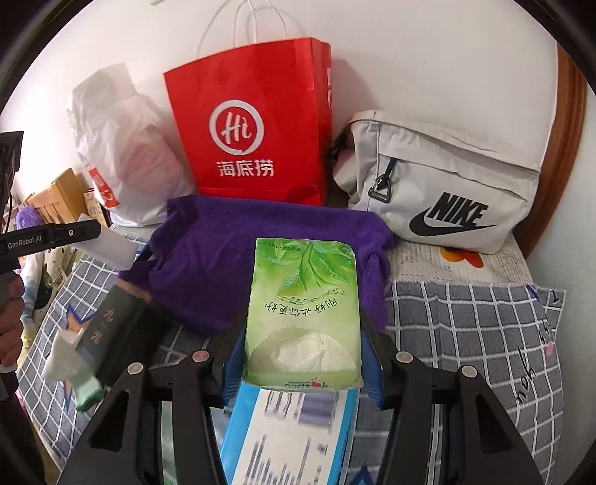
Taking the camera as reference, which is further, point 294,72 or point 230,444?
point 294,72

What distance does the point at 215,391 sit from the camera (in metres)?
0.06

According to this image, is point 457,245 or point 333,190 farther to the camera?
point 333,190

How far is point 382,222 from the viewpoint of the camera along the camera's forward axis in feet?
0.98

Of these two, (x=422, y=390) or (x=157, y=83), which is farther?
(x=157, y=83)

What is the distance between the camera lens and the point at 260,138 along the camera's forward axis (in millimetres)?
281

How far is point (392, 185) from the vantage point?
284 millimetres

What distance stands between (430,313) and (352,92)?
354 millimetres

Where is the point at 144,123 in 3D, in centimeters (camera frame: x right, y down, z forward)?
(-28.3, -23.2, 28.7)

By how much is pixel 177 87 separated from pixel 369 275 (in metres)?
0.37

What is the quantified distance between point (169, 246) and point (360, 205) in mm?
305

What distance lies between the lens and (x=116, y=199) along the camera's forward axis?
0.993 feet

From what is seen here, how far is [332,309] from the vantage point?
0.315ft

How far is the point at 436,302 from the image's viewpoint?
0.812ft

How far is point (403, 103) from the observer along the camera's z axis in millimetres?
299

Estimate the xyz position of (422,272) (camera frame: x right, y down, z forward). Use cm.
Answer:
(16.5, 2.5, 28.4)

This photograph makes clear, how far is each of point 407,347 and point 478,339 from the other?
0.346ft

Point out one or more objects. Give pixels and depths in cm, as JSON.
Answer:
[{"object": "blue tissue pack", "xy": [290, 436], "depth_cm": 12.3}, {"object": "dark box", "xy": [111, 328], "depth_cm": 17.4}, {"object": "purple towel", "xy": [208, 257], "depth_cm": 31.4}, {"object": "green tissue pack", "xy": [303, 299], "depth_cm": 9.8}, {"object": "grey sling bag", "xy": [447, 179], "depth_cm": 24.6}, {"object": "white pack", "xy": [117, 247], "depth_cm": 18.2}]
